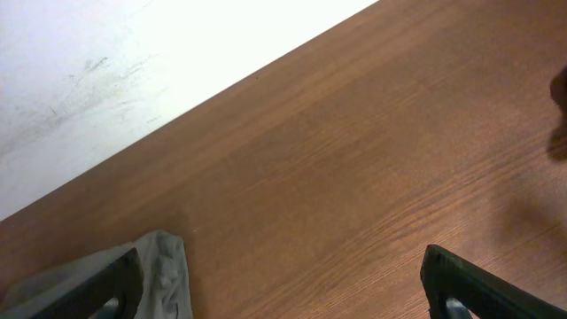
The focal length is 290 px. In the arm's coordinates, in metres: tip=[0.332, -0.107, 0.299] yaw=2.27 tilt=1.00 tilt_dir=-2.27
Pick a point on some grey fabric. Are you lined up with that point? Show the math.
Grey fabric: pixel (166, 299)
Where the gripper would land if lowered straight down: (349, 308)
Gap right in the picture ≈ -0.230 m
Gap up in the picture ≈ 0.009 m
Picture right, in the arm's axes = (cos(yaw), sin(yaw)) = (cos(2.27), sin(2.27)) = (-0.644, 0.765)
Picture up, in the arm's axes = (-sin(yaw), cos(yaw)) = (-0.765, -0.644)
Move = gap right × picture right + gap up × picture up = -0.230 × (-0.644, 0.765) + 0.009 × (-0.765, -0.644) = (0.141, -0.182) m
Goal = tip + move = (0.332, -0.107) + (0.141, -0.182) = (0.473, -0.289) m
Distance to move = √(0.141² + (-0.182)²) = 0.230 m
Lined up (within 0.02 m)? 0.230 ≥ 0.02, so no
